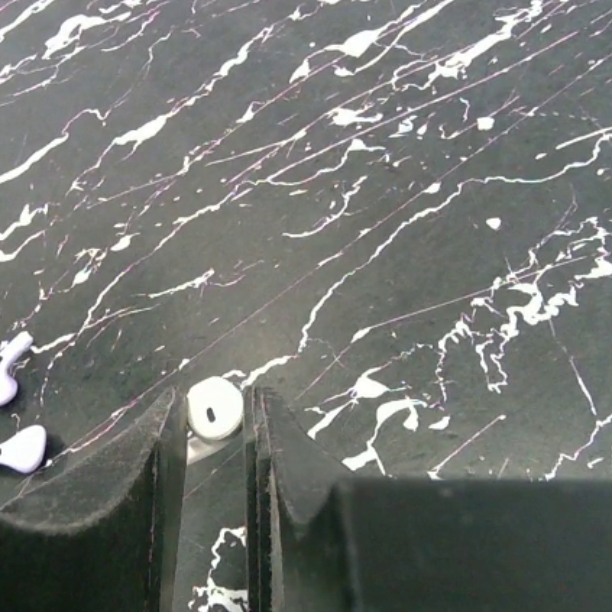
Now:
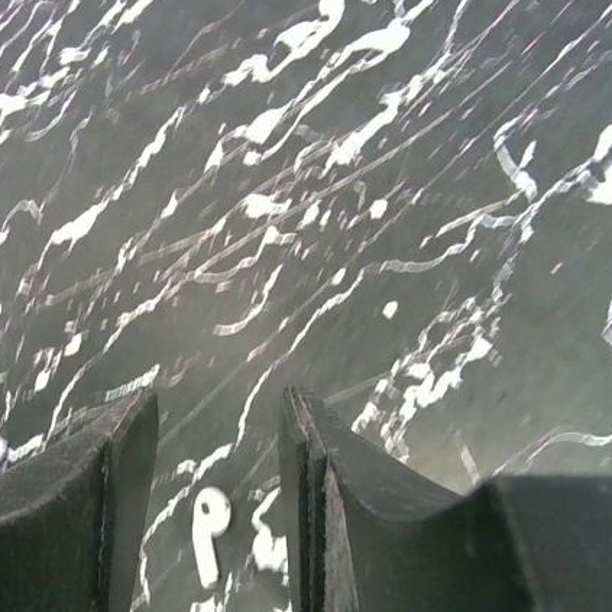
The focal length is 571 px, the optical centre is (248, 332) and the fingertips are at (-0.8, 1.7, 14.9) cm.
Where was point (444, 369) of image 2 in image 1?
[556, 291]
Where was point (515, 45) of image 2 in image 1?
out of view
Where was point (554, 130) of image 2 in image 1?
out of view
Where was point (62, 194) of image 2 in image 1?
[131, 103]
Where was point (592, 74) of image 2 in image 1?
out of view
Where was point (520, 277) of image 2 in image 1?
out of view
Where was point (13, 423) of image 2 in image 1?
[42, 318]
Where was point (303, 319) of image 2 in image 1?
[387, 229]
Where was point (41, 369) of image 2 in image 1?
[81, 269]
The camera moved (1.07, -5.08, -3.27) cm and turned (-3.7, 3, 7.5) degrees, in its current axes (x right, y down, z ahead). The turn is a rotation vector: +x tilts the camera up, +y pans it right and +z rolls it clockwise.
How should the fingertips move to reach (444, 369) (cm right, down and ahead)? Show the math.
Same point in image 1: (556, 291)
Lens distortion: small
With the camera's turn undone = (556, 291) rotated by (3.7, -3, -7.5) degrees = (511, 218)
Shift in y = 218 - 369 = -151 px
Pixels from centre = 218 - 332 = -114 px
Depth = (focal length × move down - pixels from centre × move ahead) / shift = (571 × (-5.08) - (-114) × (-3.27)) / (-151) = (-2900.68 - 372.78) / (-151) = -3273.46 / (-151) = 21.7 cm
Right of the camera = (x - centre x) × depth / focal length = (444 - 248) × 21.7 / 571 = 7.4 cm
Down from the camera = (y - centre y) × depth / focal length = (369 - 332) × 21.7 / 571 = 1.4 cm
From the fingertips = (right, down, depth) - fingertips = (7.4, 1.4, 21.7) - (-0.8, 1.7, 14.9) = (8.2, -0.3, 6.8) cm
Between the fingers? no
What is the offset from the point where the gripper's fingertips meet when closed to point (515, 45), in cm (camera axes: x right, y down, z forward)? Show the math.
Same point in image 1: out of view, so can't triangulate
Depth ≈ 26.0 cm
Right of the camera ≈ 12.3 cm
Down from the camera ≈ -13.2 cm
From the fingertips = (right, down, depth) - fingertips = (12.3, -13.2, 26.0) - (-0.8, 1.7, 14.9) = (13.1, -14.9, 11.1) cm
Between the fingers? no
